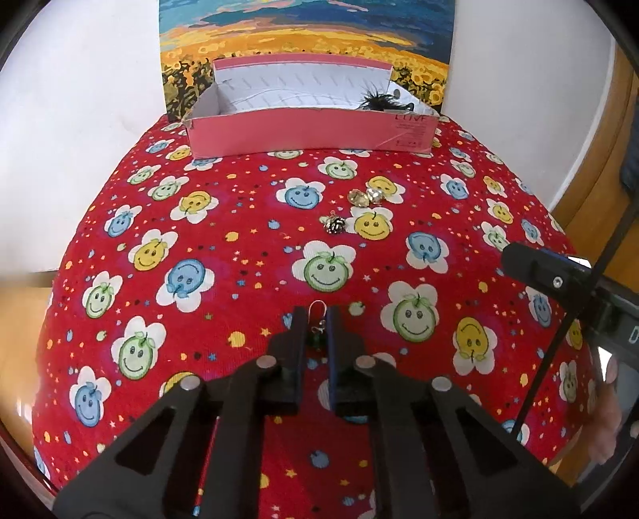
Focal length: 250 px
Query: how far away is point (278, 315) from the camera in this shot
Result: Roughly 5.0 in from the viewpoint.
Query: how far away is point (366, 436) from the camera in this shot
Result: Roughly 3.5 in from the viewpoint.
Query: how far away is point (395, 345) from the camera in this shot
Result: Roughly 4.7 in from the viewpoint.
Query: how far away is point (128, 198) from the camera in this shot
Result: Roughly 7.2 in from the viewpoint.
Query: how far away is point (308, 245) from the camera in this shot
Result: Roughly 6.3 in from the viewpoint.
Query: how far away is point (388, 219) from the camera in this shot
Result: Roughly 7.0 in from the viewpoint.
